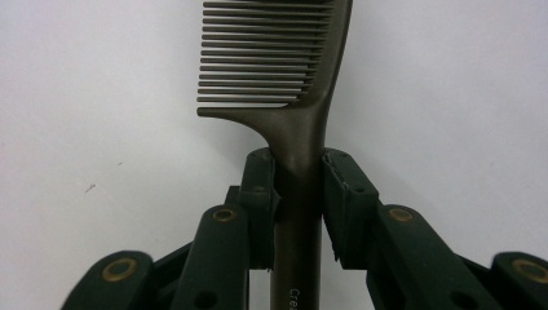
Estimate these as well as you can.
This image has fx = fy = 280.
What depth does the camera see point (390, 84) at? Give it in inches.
5.7

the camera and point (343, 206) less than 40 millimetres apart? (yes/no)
no

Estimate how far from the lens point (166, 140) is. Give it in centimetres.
14.2

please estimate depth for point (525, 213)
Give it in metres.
0.147

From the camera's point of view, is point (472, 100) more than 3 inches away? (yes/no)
yes

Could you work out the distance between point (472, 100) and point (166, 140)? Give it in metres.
0.160

